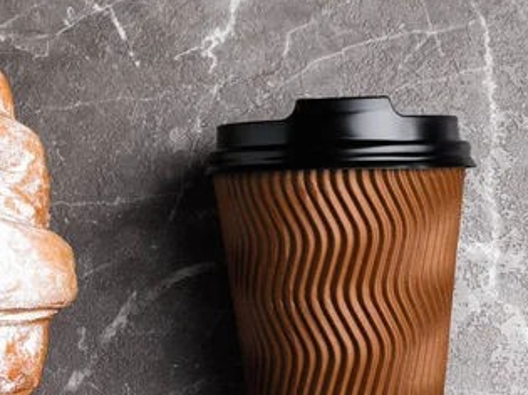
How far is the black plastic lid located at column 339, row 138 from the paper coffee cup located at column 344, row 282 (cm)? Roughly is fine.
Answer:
5
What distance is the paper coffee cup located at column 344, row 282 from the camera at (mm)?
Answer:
519
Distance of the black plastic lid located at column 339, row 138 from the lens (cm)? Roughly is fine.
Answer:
51
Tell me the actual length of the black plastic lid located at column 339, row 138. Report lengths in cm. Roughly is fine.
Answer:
8
